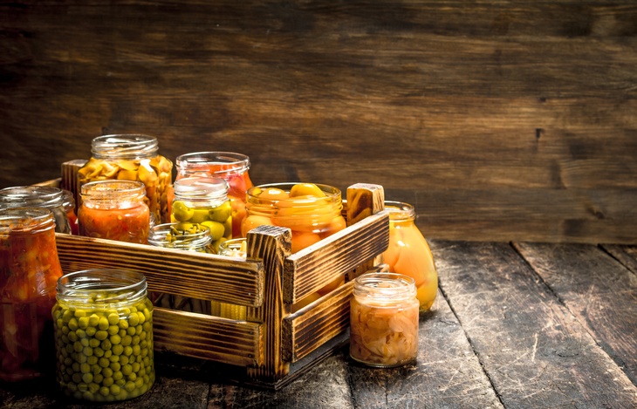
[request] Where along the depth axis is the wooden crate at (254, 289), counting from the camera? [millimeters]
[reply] 1352 millimeters.
